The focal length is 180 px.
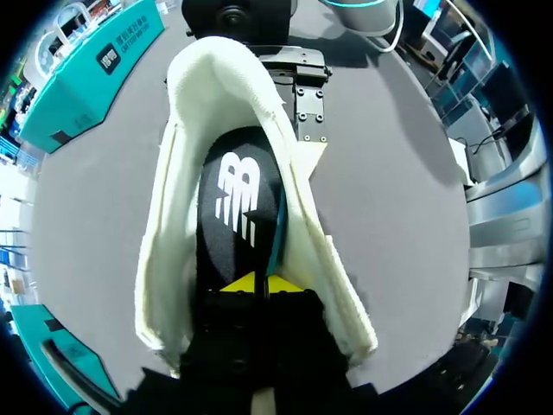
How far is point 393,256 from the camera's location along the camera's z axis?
15.6cm

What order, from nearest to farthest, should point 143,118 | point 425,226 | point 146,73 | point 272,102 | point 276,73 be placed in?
point 272,102, point 276,73, point 425,226, point 143,118, point 146,73

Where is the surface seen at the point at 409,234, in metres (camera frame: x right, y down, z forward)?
(0.156, 0.031, 0.160)

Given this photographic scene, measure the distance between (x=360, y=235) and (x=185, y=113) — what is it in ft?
0.562

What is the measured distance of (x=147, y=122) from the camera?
0.603ft

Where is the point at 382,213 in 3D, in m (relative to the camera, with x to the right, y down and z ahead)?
(0.116, 0.007, 0.164)

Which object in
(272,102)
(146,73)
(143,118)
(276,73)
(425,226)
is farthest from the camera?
(146,73)

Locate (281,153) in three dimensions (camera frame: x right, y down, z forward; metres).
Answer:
(0.005, -0.023, 0.077)

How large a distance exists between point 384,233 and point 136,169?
0.283 meters

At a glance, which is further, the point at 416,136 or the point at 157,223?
the point at 416,136

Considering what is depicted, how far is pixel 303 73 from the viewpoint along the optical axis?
101mm

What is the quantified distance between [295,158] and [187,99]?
56mm

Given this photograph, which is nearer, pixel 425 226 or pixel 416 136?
pixel 425 226

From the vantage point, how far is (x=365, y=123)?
0.612ft

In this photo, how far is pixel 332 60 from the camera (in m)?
0.213

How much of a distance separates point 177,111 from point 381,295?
223 millimetres

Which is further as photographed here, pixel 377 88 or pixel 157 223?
pixel 377 88

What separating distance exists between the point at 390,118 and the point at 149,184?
0.314m

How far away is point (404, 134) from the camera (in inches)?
7.36

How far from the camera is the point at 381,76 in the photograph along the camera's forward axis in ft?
0.696

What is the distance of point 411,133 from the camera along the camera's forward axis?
18.8 centimetres

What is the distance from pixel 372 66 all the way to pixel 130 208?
43.4 centimetres

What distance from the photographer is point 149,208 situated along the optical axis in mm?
162
